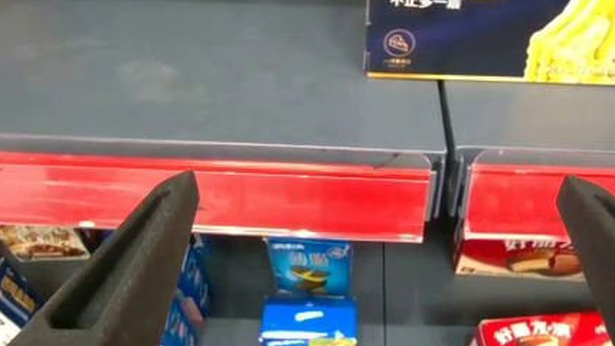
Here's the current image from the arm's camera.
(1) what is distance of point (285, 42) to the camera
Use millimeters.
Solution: Point (285, 42) appears at a camera distance of 303 millimeters.
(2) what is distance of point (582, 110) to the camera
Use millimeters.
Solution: Point (582, 110) appears at a camera distance of 246 millimeters.
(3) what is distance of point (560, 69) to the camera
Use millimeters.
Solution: Point (560, 69) appears at a camera distance of 255 millimeters.
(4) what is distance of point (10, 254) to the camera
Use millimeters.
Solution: Point (10, 254) appears at a camera distance of 672 millimeters.
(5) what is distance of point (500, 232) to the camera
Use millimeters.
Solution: Point (500, 232) appears at a camera distance of 236 millimeters.
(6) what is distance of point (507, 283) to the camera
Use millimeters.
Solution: Point (507, 283) appears at a camera distance of 606 millimeters.
